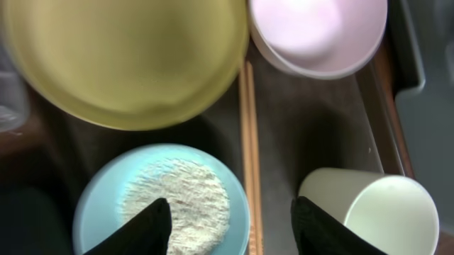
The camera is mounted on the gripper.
Operator: Which side, right or left, should the arm veer to avoid clipping the yellow plate near (128, 57)?
(A) left
(B) right
Robot: (B)
Operator: If the gripper is at the image centre, which way, right or left, must it move in the image to get away from the light blue bowl near (93, 206)?
(A) right
(B) left
Robot: (A)
Operator: Suppose a fan blew on the yellow plate near (128, 57) from the side that faces the centre of the picture. Which way would it get pushed, right or left?
(A) left
(B) right
Robot: (A)
